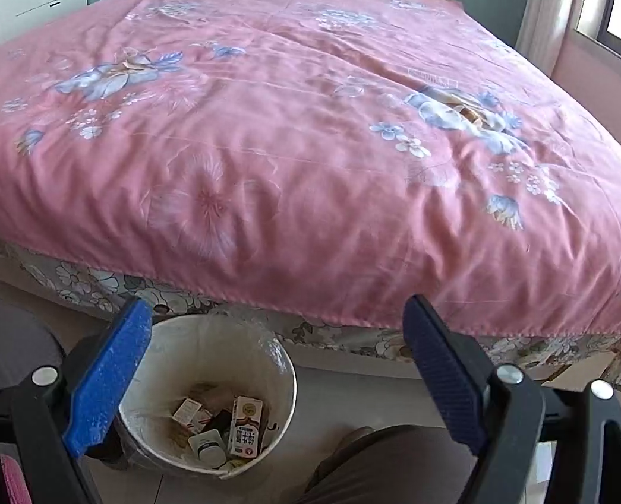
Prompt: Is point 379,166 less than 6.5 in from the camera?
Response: no

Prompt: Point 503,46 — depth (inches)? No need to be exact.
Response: Its depth is about 42 in.

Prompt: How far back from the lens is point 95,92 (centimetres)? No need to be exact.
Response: That's 46 cm.

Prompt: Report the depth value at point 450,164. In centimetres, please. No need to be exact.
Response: 43 cm from the camera.

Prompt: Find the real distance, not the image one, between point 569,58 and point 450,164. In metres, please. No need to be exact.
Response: I'd say 1.86 m.

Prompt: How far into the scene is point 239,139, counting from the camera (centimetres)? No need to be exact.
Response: Roughly 39 cm from the viewpoint.

